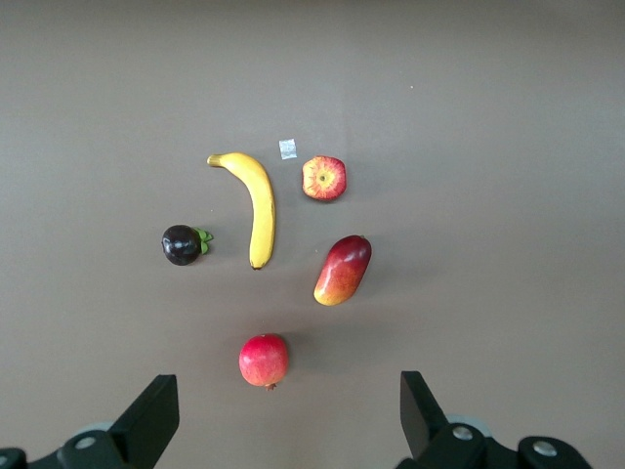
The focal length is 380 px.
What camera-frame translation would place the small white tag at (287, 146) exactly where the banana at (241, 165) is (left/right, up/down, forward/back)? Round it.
7 centimeters left, then 4 centimeters down, then 2 centimeters back.
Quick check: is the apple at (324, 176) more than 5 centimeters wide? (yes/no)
Yes.
